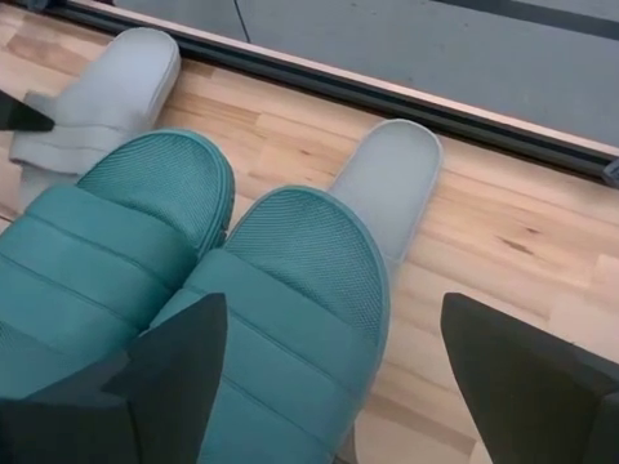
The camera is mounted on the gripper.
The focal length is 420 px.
(1) How far off is the spot at pixel <16, 188> from whoever took this picture? Report lengths in centimetres.
Solution: 46 cm.
(2) How far off is the spot at pixel <79, 268> from whoever took this picture? Report lengths in centimetres.
Solution: 19 cm.
(3) How far off is the spot at pixel <402, 365> from whoever took this picture? Report lengths in centimetres.
Solution: 35 cm.
(4) How far off is the spot at pixel <480, 266> from whoever took this picture? Report lengths in centimetres.
Solution: 37 cm.
(5) How far off is the spot at pixel <232, 322> from whoever took this picture? Report lengths in centimetres.
Solution: 18 cm.
(6) How far off is the spot at pixel <52, 204> from whoever took this picture? Report lengths in centimetres.
Solution: 22 cm.
